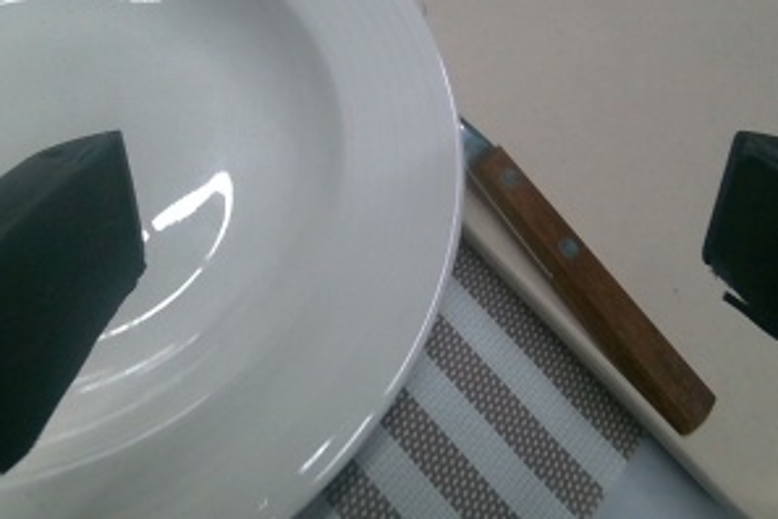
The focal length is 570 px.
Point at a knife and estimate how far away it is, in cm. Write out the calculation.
Position in the image: (629, 339)
Edge pixels: (558, 292), (596, 260)
Size in the image = √((596 - 558)² + (292 - 260)²) = 50 px
True size ≈ 1.5 cm
Depth = focal length × true size / size in the image = 570 × 1.5 / 50 = 17.1 cm
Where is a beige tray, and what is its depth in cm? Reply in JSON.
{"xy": [656, 24], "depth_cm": 22.7}
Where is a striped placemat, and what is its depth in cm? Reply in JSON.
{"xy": [504, 439], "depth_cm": 15.7}
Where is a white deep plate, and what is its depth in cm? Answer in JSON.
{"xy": [197, 19], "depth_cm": 17.6}
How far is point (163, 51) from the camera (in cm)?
17.3
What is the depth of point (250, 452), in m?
0.116
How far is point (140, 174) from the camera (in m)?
0.158
